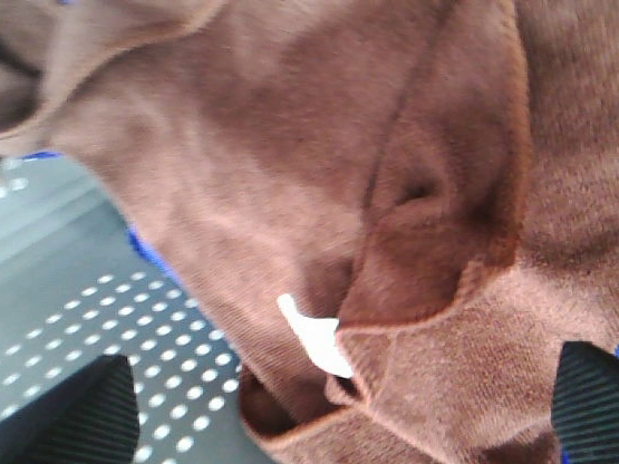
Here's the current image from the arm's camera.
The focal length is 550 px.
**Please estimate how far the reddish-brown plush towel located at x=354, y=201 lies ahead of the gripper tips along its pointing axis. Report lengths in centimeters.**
5.8 centimeters

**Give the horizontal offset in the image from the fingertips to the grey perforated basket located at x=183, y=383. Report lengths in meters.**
left: 0.063 meters

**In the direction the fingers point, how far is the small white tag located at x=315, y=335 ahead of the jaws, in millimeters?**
45 millimeters

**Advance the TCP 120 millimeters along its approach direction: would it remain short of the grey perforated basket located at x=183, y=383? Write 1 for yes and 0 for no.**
0

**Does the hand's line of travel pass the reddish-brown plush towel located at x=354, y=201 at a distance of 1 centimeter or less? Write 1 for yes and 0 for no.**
0

